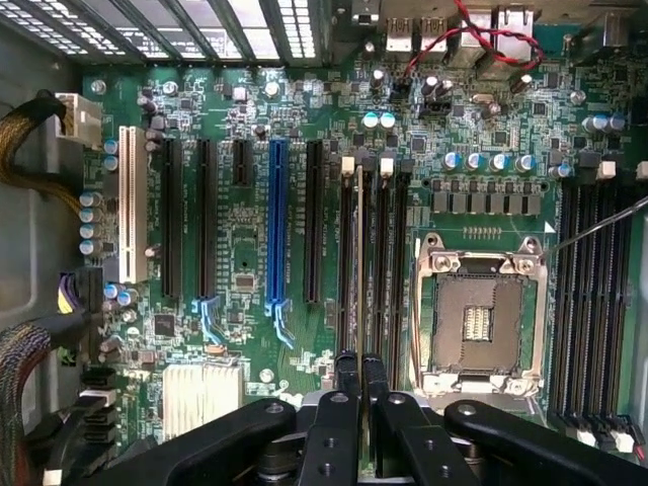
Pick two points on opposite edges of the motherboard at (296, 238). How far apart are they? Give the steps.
True size ≈ 30.9 cm
Endpoints: (81, 250), (631, 221)
Apparent size = √((631 - 81)² + (250 - 221)²) = 551 px
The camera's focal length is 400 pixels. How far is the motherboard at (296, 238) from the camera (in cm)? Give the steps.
Distance from the camera = focal length · true size / apparent size = 400 · 30.9 / 551 = 22.4 cm
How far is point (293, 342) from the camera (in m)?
0.234
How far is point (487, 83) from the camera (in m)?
0.221
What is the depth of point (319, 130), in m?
0.226
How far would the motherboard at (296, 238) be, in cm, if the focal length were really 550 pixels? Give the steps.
Distance from the camera = focal length · true size / apparent size = 550 · 30.9 / 551 = 30.8 cm
